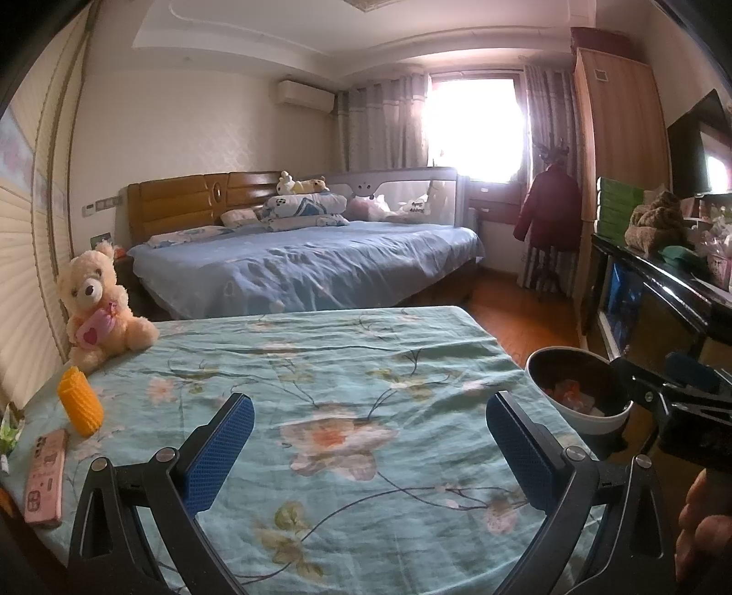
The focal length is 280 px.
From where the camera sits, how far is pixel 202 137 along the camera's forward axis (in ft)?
6.227

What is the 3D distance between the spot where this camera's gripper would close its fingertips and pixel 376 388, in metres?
0.199

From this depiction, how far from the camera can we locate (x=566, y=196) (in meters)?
1.639

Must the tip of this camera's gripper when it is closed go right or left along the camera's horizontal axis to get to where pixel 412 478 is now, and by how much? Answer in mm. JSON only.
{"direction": "right", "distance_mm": 35}

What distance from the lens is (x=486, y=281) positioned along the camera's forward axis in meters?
2.430

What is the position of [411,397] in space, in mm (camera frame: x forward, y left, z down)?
(306, -45, 93)

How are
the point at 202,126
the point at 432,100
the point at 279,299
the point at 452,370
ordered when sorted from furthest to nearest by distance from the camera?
the point at 432,100 > the point at 202,126 > the point at 279,299 > the point at 452,370

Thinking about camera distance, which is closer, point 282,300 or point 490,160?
point 282,300

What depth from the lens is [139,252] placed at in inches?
56.18

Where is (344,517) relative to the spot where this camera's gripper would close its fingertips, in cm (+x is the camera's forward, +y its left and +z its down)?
(4.1, 1.9, 11.7)

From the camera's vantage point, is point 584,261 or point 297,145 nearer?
point 584,261

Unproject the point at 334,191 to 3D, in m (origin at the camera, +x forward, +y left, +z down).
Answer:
(2.422, 0.332, -1.136)

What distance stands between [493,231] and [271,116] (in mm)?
2632

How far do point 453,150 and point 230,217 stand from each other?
2.253 metres

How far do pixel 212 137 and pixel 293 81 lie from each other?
118.9cm

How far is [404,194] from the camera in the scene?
2.202 metres

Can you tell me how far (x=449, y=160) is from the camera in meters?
2.511

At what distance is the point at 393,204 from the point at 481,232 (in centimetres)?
92.1

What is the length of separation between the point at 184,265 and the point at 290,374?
72.5 cm

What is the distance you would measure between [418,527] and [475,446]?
0.101 metres

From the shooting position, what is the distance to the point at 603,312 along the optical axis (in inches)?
38.00

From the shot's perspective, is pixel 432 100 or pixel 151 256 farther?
pixel 432 100

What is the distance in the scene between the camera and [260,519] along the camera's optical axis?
0.532ft

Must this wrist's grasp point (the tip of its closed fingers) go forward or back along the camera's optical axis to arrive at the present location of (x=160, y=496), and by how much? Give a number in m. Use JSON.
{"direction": "back", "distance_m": 0.087}

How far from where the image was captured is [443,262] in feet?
4.417

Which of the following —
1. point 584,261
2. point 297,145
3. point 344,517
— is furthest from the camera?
point 297,145

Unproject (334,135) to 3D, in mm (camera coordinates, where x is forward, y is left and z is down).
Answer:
(3048, 457, -2268)
